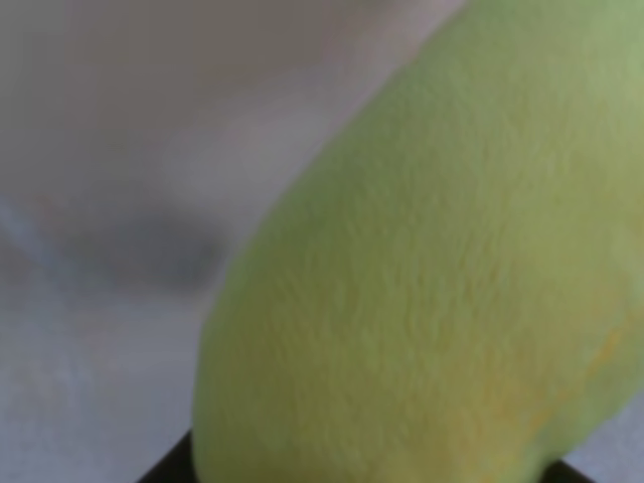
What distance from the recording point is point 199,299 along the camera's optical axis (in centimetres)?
19.5

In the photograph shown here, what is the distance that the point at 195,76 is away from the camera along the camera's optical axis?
185 mm

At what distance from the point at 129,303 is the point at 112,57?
0.075 metres

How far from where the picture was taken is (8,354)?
0.637 feet

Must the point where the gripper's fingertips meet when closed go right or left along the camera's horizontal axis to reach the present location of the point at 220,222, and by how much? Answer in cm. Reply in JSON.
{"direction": "left", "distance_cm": 3.6}

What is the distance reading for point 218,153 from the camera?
18.9 cm

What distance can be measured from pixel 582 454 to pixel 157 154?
17.3cm

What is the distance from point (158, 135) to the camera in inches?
7.36

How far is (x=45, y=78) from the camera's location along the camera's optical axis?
183 millimetres

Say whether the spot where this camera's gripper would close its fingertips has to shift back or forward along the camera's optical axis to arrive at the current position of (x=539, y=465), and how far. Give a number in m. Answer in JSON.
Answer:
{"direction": "back", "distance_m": 0.045}

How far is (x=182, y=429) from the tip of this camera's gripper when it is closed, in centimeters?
10.1

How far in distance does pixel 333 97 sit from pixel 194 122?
1.69 inches

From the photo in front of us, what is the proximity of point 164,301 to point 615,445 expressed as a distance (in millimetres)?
159

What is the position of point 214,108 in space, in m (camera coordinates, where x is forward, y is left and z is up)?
(0.187, 0.033, 0.041)

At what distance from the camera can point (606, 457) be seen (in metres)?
0.212

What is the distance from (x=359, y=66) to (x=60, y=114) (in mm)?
91

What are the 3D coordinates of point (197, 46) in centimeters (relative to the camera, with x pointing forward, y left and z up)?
(18.4, 3.8, 5.8)

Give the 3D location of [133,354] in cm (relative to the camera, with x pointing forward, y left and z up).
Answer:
(19.7, 6.1, -3.6)

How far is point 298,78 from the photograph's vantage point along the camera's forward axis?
0.614 ft

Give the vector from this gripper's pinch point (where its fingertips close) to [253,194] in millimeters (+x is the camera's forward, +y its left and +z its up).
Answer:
(71, 26, 43)

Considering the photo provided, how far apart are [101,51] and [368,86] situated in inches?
3.15

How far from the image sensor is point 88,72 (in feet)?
0.601
